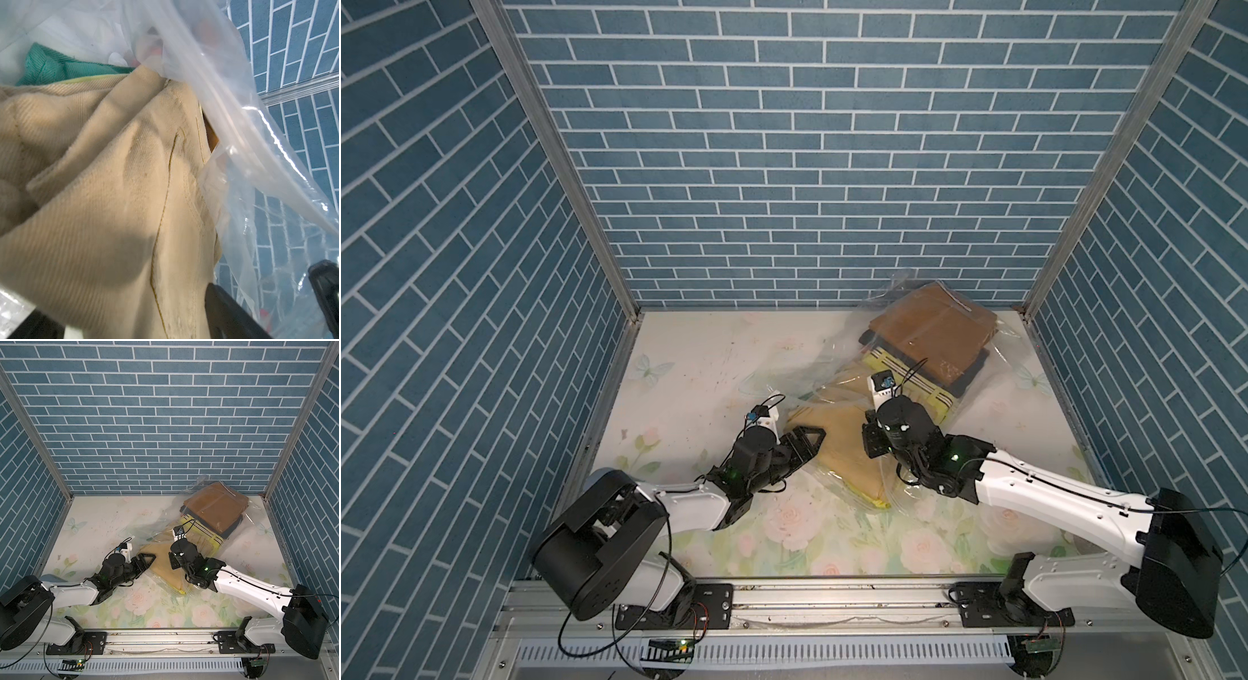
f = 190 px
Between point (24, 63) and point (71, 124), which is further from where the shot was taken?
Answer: Point (24, 63).
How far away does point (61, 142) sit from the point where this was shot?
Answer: Roughly 98 mm.
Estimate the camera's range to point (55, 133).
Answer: Roughly 97 mm.
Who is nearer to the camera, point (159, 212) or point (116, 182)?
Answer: Point (116, 182).
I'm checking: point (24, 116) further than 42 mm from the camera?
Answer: Yes.
